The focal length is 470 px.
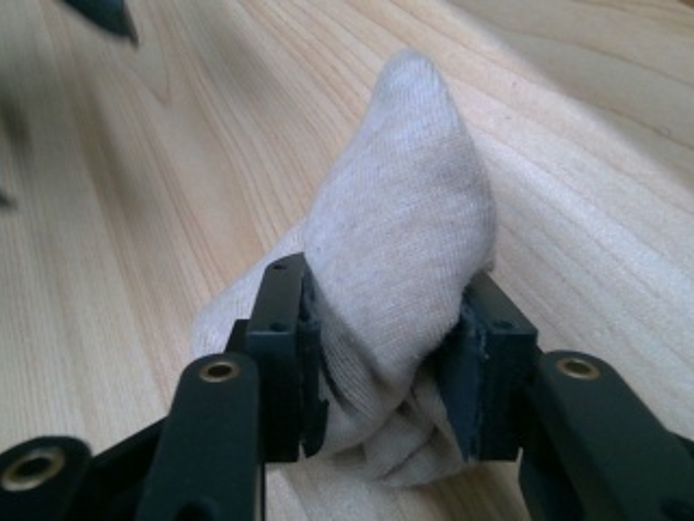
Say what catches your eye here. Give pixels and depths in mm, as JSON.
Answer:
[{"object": "rolled white sock", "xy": [402, 270], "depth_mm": 80}]

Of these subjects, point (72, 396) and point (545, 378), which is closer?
point (545, 378)

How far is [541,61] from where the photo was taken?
141mm

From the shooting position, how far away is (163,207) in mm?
167

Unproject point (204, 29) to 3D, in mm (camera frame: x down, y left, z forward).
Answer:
(-102, 63, 204)

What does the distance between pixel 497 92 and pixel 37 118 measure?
21.0 cm

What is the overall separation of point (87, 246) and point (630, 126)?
0.179m

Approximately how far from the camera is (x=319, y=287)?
0.088 metres

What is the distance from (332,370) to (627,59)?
120 millimetres

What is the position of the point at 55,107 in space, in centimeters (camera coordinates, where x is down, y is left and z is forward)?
(-7.3, 14.0, 21.9)

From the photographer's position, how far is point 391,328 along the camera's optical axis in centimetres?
8.0

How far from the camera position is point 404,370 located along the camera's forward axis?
8.1cm

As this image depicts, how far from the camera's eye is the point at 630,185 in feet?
0.387

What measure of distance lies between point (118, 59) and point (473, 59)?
16.7cm

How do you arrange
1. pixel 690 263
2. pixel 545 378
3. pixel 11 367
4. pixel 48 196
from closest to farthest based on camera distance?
1. pixel 545 378
2. pixel 690 263
3. pixel 11 367
4. pixel 48 196

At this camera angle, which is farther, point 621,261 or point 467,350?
point 621,261

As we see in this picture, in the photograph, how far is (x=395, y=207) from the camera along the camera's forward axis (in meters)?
0.081

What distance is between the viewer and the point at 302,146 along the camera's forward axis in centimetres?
15.7
